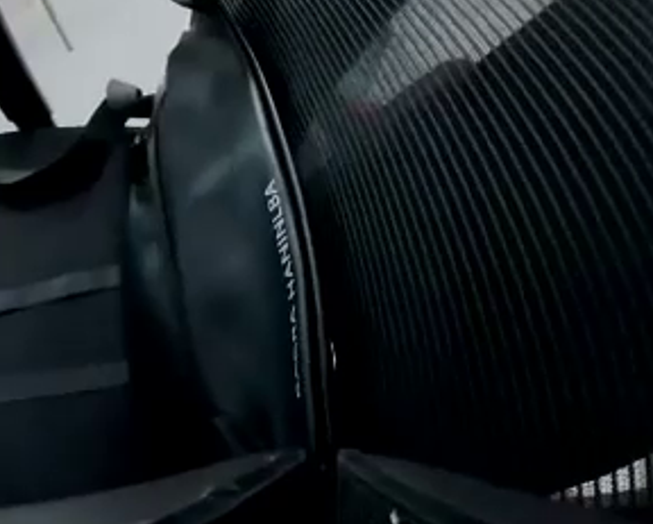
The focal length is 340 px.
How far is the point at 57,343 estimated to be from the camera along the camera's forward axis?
243 millimetres

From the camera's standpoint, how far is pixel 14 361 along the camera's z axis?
22.2 cm

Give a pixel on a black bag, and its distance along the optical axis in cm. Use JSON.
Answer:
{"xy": [14, 325], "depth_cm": 23.3}

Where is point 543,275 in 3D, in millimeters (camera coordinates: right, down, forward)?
(73, 4, 104)

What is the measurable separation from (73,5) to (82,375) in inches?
73.82

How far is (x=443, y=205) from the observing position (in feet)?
0.424

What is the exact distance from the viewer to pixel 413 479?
7.9 centimetres

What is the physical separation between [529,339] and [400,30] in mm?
138

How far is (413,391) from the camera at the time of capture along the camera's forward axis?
4.94 inches

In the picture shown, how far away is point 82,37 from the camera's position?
113.6 cm

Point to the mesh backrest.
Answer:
(601, 166)

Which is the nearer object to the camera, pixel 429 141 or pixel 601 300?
pixel 601 300

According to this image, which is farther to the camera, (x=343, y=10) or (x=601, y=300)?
(x=343, y=10)

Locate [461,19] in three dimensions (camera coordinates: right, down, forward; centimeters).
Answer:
(5.8, -10.5, 12.7)

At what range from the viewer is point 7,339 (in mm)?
226

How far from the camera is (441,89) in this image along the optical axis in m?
0.132

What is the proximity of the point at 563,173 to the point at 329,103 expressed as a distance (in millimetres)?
106

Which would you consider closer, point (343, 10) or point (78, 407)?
point (343, 10)

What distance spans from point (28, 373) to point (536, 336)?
13.83 inches
